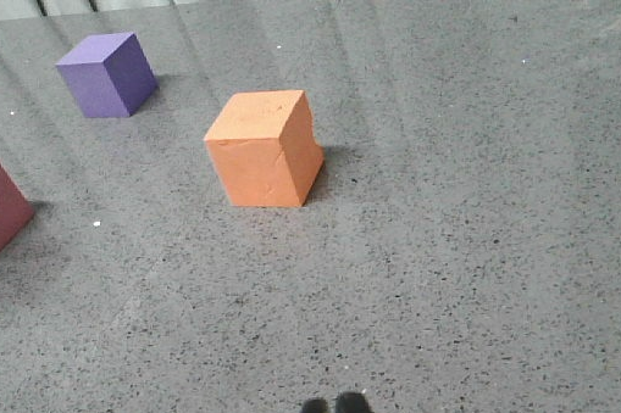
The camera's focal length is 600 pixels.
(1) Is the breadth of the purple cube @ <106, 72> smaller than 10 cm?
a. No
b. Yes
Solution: b
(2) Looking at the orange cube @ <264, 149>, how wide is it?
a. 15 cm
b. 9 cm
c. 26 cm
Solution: b
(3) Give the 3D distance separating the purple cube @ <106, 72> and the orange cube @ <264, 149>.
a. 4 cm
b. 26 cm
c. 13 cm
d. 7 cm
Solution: b
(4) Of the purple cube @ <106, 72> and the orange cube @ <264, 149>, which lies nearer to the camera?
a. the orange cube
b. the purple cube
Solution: a
